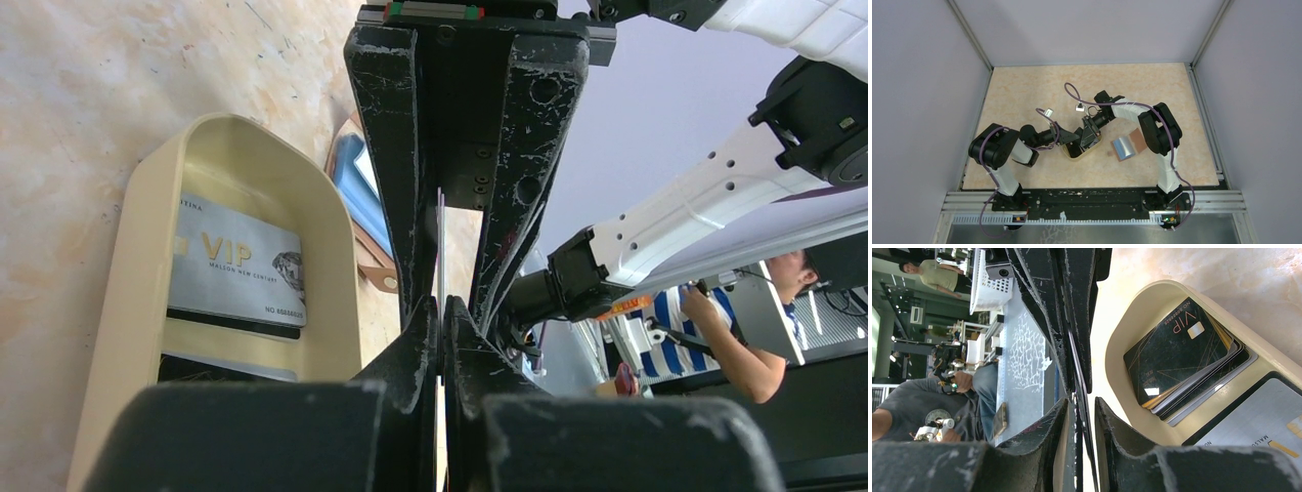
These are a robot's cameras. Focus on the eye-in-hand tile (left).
Query: Operator question: is the dish at (x=111, y=307) on the right of the gripper?
Result: No
Query: For this image, determine the depth of the dish at (x=111, y=307). I need it in inches.
Result: 5.9 inches
